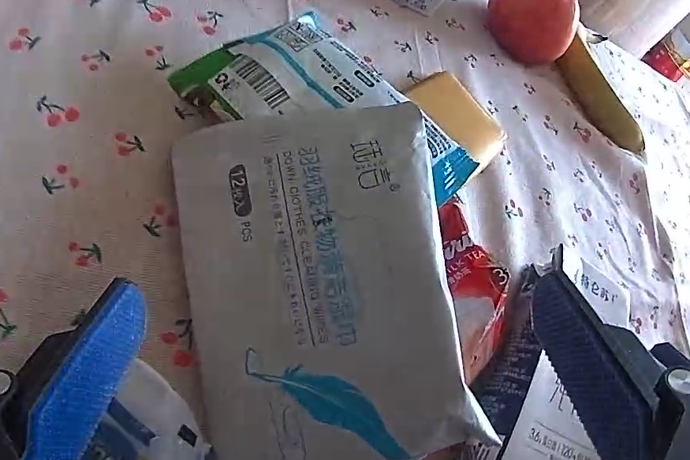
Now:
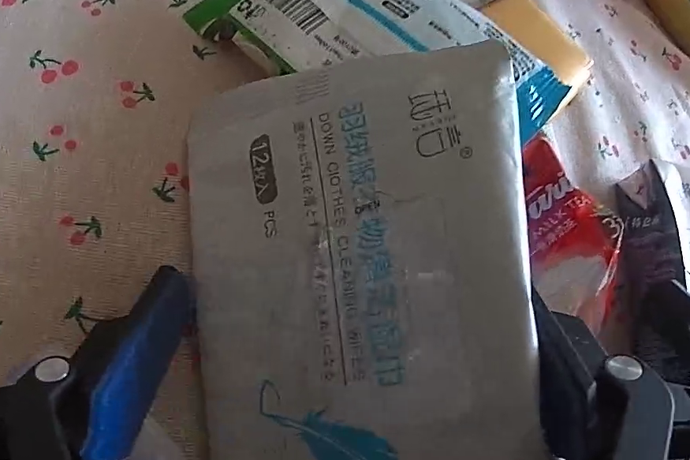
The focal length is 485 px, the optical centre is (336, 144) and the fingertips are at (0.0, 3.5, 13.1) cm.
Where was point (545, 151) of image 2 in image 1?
[455, 213]
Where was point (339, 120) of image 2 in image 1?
[298, 156]
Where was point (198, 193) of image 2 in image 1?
[185, 207]
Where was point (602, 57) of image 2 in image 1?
[516, 131]
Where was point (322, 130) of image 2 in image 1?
[285, 163]
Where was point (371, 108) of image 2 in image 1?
[323, 150]
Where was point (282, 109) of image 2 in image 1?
[253, 146]
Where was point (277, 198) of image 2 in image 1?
[251, 212]
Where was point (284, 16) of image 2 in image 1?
[254, 91]
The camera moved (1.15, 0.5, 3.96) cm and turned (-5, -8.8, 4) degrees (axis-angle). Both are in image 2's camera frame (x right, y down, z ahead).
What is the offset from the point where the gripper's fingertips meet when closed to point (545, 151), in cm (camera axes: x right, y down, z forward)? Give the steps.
Match in image 1: (455, 213)
Lens distortion: too large to triangulate
Depth by eye ≈ 15.3 cm
Right of the camera ≈ 7.0 cm
Down from the camera ≈ 0.2 cm
From the fingertips = (right, down, depth) − fingertips = (7.0, 0.2, 15.3) − (0.0, 3.5, 13.1) = (7.0, -3.3, 2.2) cm
Between the fingers? no
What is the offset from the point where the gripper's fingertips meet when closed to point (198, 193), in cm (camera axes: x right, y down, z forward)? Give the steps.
Match in image 1: (185, 207)
Lens distortion: small
Corrected for the turn = (185, 207) rotated by (5, 8.8, -4) degrees = (267, 170)
Parallax in x = 267 − 198 = 69 px
Pixels from centre = 267 − 336 = -69 px
Depth = (focal length × move right − pixels from centre × move ahead) ÷ parallax = (485 × 1.15 − (-69) × 3.96) ÷ 69 = (557.75 − (-273.24)) ÷ 69 = 830.99 ÷ 69 = 12.0 cm
Right of the camera = (x − centre x) × depth ÷ focal length = (198 − 336) × 12.0 ÷ 485 = -3.4 cm
Down from the camera = (y − centre y) × depth ÷ focal length = (193 − 144) × 12.0 ÷ 485 = 1.2 cm
From the fingertips = (right, down, depth) − fingertips = (-3.4, 1.2, 12.0) − (0.0, 3.5, 13.1) = (-3.4, -2.3, -1.1) cm
Between the fingers? no
